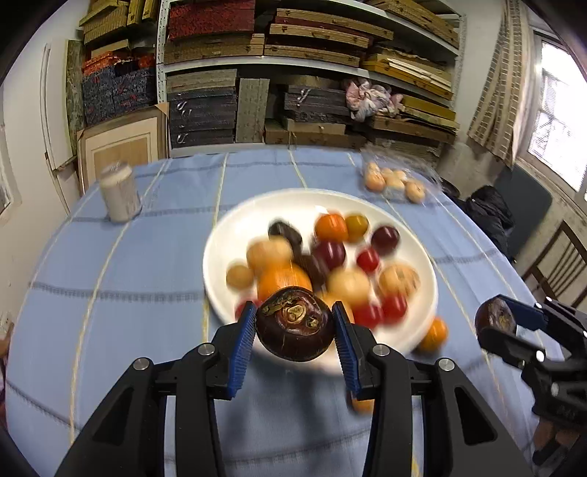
Prompt: Down or up in the picture: which way must the smooth white plate @ column 228, row 235 go to end up at the glossy fruit @ column 294, row 327? Format: JSON
Response: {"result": "down"}

Prompt: Compared with the small orange fruit @ column 435, row 334, which side is the smooth white plate @ column 228, row 235 on in the image, left or right? Format: JSON
Response: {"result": "left"}

Prompt: Consider the smooth white plate @ column 228, row 235. Is the pale jar to its right or its left in the image? Format: JSON
Response: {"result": "left"}

Prompt: Taking the glossy fruit @ column 294, row 327 as the starting point, is the pale jar up or down in the frame? Format: JSON
Response: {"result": "up"}

Prompt: Estimate the width of the glossy fruit @ column 294, row 327: is it below 2 cm? Format: JSON
Response: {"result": false}

Prompt: Which horizontal direction does the glossy fruit @ column 294, row 327 take toward the pale jar in this image, right or left? Format: JSON
Response: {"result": "left"}

